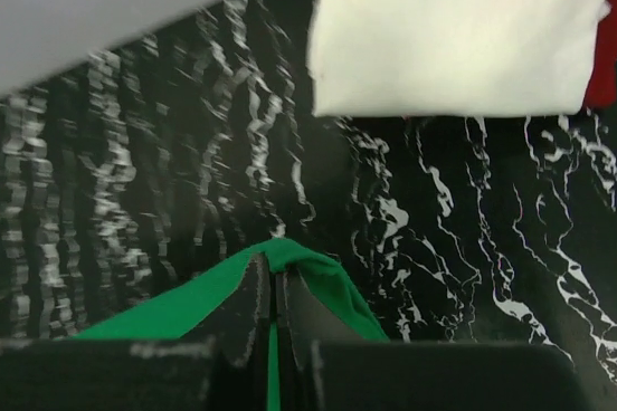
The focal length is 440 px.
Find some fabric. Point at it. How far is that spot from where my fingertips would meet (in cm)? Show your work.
Where the fingertips would meet: pixel (273, 266), depth ≈ 14.9 cm
Fabric: pixel (434, 25), depth ≈ 36.1 cm
Ahead = object depth − fingertip depth = 36.1 − 14.9 = 21.2 cm
Right of the fingertips ≈ 13.1 cm
Down from the fingertips ≈ -17.2 cm
Total distance = √(ahead² + right² + down²) = √(21.2² + 13.1² + (-17.2)²) = 30.3 cm
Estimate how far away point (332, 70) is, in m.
0.394
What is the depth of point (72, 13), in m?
0.563
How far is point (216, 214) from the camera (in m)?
0.519
